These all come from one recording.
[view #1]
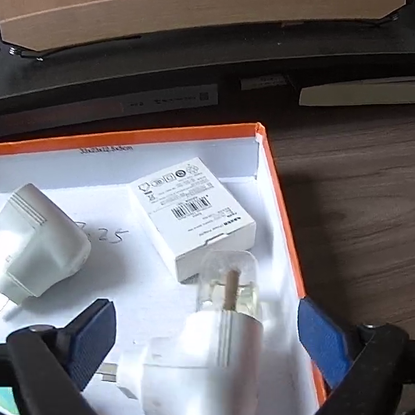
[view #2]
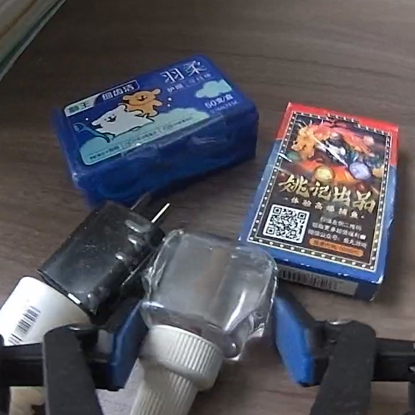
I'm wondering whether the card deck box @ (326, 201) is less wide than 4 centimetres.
No
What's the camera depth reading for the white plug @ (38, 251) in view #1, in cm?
24.5
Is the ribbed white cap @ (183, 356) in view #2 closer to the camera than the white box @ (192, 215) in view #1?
Yes
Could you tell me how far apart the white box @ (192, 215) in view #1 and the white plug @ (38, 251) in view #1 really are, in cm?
10.0
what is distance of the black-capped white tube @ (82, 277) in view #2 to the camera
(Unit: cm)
15.9
